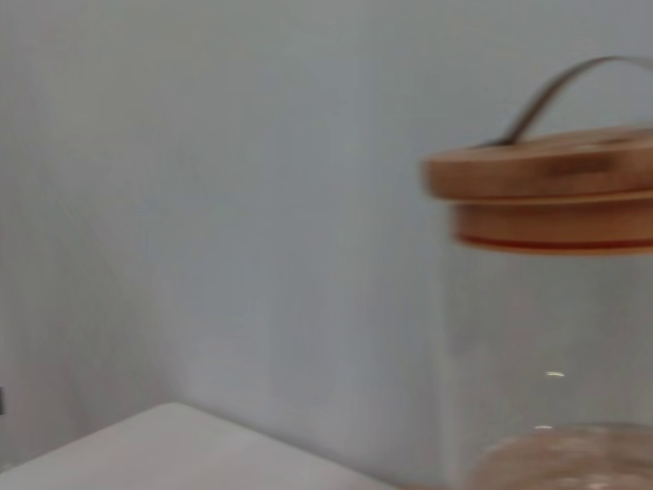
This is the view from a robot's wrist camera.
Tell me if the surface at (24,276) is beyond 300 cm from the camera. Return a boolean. False
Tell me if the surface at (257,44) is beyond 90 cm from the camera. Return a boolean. False
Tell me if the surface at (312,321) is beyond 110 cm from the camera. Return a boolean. False
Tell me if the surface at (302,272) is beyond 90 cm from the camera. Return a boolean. False
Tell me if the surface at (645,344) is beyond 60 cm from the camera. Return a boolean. False
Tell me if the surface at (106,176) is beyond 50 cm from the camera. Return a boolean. True
